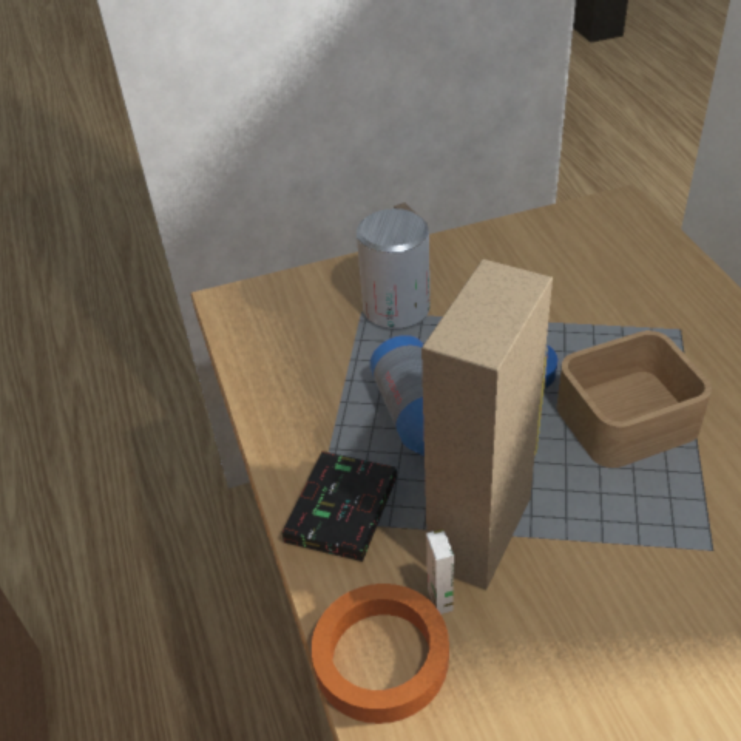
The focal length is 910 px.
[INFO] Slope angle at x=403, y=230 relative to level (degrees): 0°
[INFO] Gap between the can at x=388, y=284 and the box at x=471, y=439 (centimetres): 22 cm
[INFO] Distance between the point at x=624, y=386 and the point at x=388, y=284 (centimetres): 26 cm
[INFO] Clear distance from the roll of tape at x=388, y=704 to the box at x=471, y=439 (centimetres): 4 cm
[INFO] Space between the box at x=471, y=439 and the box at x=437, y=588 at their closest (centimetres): 1 cm
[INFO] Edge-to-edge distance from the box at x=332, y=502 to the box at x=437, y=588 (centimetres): 6 cm
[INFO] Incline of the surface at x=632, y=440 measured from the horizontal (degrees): 90°
